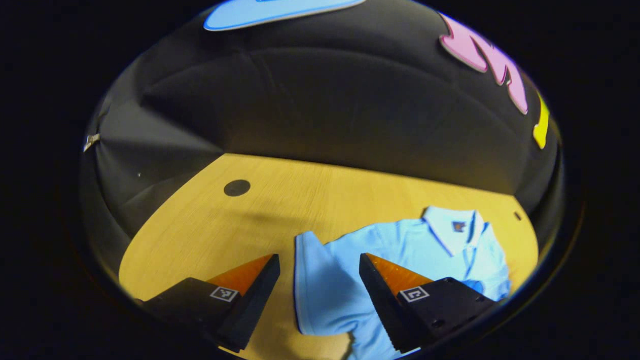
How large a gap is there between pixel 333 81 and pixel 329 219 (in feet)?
0.729

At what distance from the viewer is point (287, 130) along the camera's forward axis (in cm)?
26.8

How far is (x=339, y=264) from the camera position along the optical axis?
0.166 metres

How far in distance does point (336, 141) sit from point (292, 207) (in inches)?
5.67

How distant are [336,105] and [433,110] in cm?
15.4

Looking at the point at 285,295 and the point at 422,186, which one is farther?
the point at 422,186

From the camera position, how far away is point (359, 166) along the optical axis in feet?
1.046

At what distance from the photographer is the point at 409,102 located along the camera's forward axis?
7.42 inches

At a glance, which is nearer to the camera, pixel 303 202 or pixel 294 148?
pixel 303 202

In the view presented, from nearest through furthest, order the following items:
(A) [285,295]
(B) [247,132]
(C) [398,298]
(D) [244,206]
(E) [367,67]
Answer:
(C) [398,298] → (A) [285,295] → (E) [367,67] → (D) [244,206] → (B) [247,132]

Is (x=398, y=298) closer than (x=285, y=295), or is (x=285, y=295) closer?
(x=398, y=298)

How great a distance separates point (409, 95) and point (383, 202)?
204mm

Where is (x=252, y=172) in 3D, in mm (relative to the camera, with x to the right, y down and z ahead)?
(-132, -17, 304)

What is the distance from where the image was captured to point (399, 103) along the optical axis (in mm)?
194

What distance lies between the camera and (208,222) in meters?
0.197

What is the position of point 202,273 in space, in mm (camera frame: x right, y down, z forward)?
(-150, 131, 130)

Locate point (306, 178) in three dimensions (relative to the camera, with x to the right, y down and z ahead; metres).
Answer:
(-0.026, -0.004, 0.302)

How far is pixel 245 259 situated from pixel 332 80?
28.8 centimetres

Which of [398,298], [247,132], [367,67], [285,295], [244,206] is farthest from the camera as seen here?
[247,132]

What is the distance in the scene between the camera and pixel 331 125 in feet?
0.811

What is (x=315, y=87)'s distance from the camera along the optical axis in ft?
0.642

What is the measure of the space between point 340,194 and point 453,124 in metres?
0.250

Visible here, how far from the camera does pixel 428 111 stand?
0.191 metres
